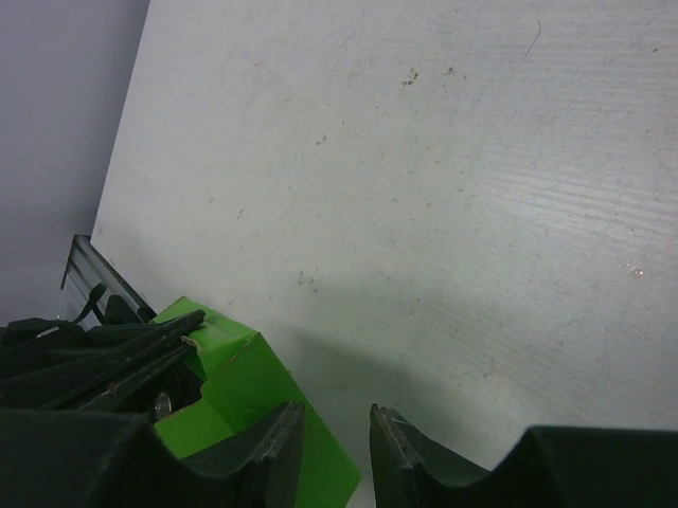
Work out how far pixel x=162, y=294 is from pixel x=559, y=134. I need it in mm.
It's about 389 millimeters.
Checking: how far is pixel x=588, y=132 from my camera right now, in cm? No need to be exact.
That's 19 centimeters.
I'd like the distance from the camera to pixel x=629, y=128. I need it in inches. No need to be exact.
It's roughly 7 inches from the lens.
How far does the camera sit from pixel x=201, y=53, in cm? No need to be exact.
44 centimeters from the camera.
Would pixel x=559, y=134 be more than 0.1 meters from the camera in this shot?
yes
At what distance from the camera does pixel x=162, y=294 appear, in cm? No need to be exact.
Roughly 44 centimeters from the viewpoint.
